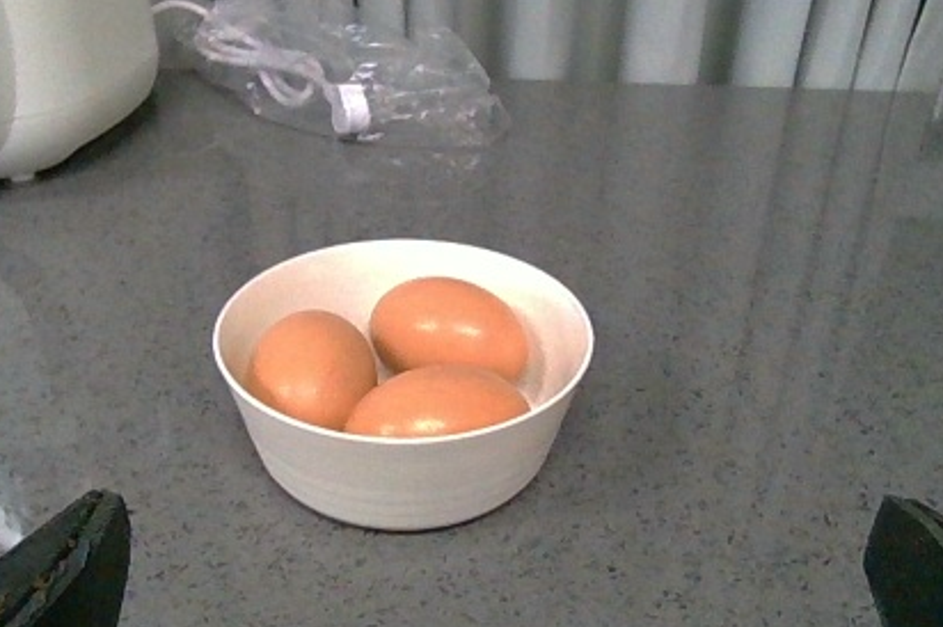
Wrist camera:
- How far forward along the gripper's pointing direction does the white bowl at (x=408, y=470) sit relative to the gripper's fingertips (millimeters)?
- 118 millimeters
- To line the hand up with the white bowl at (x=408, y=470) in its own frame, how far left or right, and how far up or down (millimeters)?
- 9 millimeters to the left; 90 millimeters down
